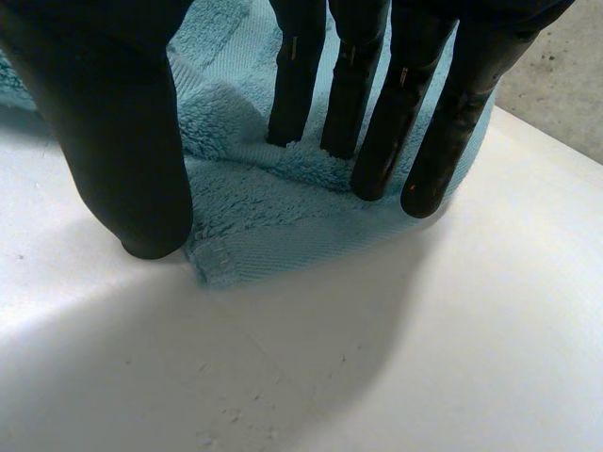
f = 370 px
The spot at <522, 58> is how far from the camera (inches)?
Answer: The spot at <522, 58> sits about 19.0 inches away.
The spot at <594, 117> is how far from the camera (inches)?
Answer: The spot at <594, 117> sits about 18.0 inches away.
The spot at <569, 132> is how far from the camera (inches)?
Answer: The spot at <569, 132> sits about 18.8 inches away.
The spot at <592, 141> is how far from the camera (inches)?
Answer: The spot at <592, 141> sits about 18.4 inches away.
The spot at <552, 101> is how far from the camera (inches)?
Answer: The spot at <552, 101> sits about 18.8 inches away.
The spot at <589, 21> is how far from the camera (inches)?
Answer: The spot at <589, 21> sits about 17.1 inches away.
